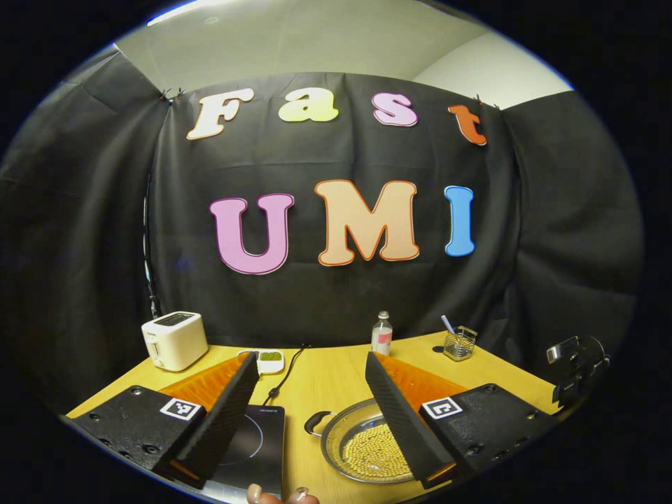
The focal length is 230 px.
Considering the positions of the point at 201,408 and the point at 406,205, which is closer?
the point at 201,408

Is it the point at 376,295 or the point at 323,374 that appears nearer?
the point at 323,374

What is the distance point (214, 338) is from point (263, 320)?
9.71 inches

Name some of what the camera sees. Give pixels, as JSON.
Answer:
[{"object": "pot", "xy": [353, 448]}, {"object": "cooktop", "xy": [255, 444]}]

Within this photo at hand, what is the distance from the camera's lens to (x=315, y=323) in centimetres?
76.4

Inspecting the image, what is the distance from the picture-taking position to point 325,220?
72.5 cm

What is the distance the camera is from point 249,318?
2.453 feet

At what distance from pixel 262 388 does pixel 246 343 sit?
1.106 feet

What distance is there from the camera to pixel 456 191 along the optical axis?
2.373 ft

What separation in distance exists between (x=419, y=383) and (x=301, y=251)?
661 millimetres

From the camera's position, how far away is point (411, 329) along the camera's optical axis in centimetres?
79.8

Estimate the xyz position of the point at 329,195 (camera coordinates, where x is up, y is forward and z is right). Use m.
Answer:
(0.210, 0.713, -0.019)

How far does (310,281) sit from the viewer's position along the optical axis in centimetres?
74.8

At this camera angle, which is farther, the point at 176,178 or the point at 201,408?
the point at 176,178

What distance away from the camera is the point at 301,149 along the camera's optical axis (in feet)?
2.29

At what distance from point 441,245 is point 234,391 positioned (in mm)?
801

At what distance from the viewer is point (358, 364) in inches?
24.43

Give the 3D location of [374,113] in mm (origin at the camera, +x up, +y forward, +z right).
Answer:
(600, 695, 166)
